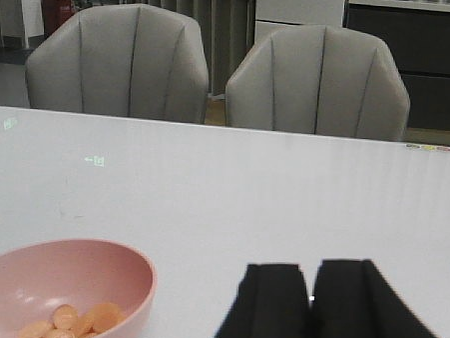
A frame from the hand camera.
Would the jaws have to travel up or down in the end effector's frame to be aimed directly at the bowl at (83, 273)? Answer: down
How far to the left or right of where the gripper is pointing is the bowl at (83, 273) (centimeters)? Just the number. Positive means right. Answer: -17.3
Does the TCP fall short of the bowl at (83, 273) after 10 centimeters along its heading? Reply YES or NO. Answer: YES.
